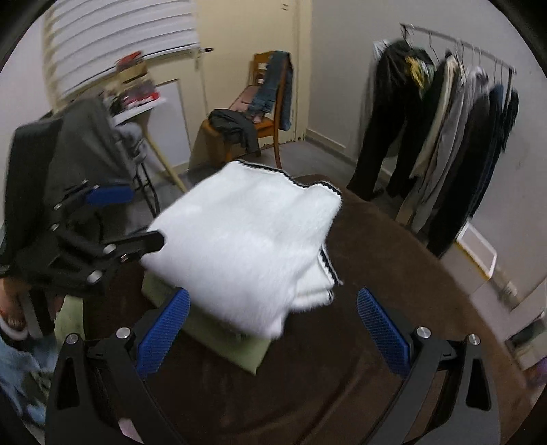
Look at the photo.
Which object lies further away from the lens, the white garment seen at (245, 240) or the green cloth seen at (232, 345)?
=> the green cloth
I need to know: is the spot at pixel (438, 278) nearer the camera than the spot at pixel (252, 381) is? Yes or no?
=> no
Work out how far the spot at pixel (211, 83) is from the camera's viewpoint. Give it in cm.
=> about 110.0 centimetres
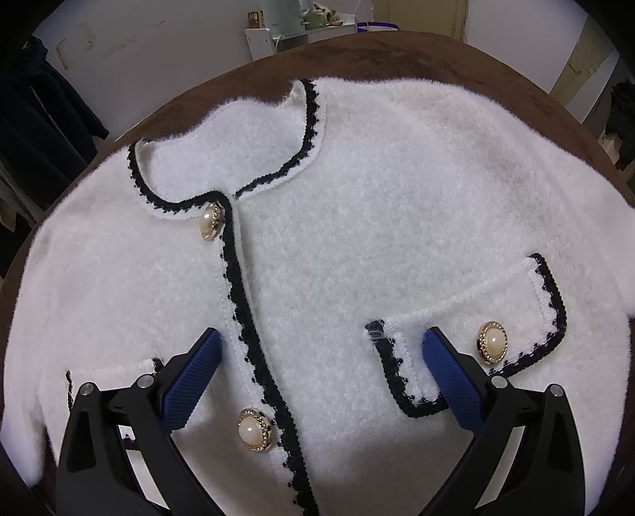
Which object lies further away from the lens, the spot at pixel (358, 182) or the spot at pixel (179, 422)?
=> the spot at pixel (358, 182)
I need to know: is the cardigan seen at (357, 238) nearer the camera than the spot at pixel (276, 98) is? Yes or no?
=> yes
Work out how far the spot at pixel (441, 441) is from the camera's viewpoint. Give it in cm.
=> about 7.7 centimetres
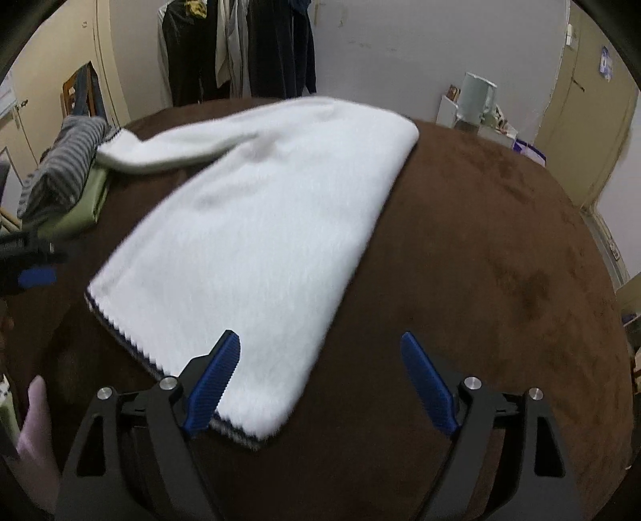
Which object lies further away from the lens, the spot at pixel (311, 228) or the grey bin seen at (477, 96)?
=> the grey bin seen at (477, 96)
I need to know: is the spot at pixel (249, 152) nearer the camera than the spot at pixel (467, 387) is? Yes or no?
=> no
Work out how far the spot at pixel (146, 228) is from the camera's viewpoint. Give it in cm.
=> about 25.3 centimetres
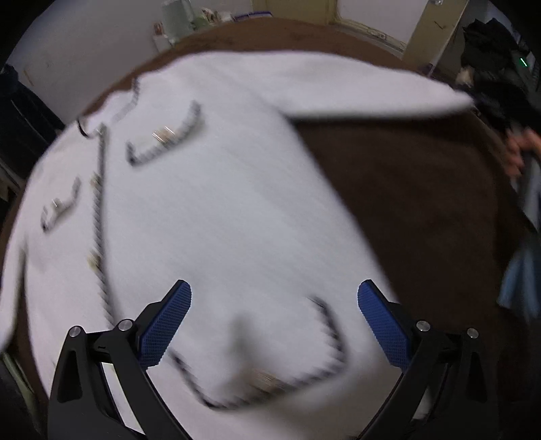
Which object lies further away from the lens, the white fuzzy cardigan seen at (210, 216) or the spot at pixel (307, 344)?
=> the white fuzzy cardigan seen at (210, 216)
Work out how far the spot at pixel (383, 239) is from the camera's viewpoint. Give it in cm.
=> about 16.1 centimetres
